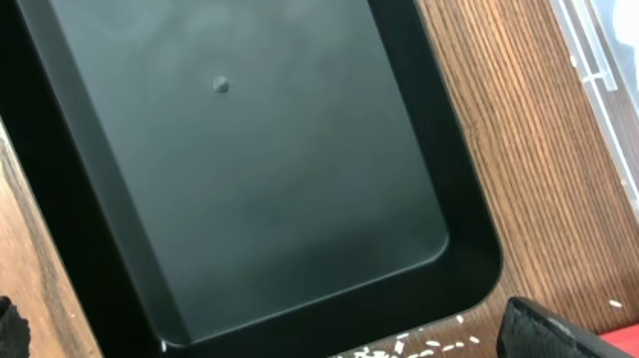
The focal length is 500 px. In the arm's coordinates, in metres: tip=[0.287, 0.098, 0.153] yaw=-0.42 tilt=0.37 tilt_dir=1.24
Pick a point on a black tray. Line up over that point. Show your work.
Black tray: at (186, 3)
Where the gripper would land: (270, 187)
Error right in the image ≈ -0.044 m
Error up in the image ≈ 0.093 m
Image right, in the arm's axes = (cos(yaw), sin(yaw)) = (cos(-0.42), sin(-0.42)) = (0.913, -0.408)
Image up, in the arm's axes = (-sin(yaw), cos(yaw)) = (0.408, 0.913)
Move = error right · image right + error up · image up = -0.044 · (0.913, -0.408) + 0.093 · (0.408, 0.913) = (-0.002, 0.103) m
New position = tip + move = (0.287, 0.098) + (-0.002, 0.103) = (0.285, 0.201) m
Distance to move = √((-0.002)² + 0.103²) = 0.103 m
Already lined up (within 0.02 m)? 0.103 ≥ 0.02, so no
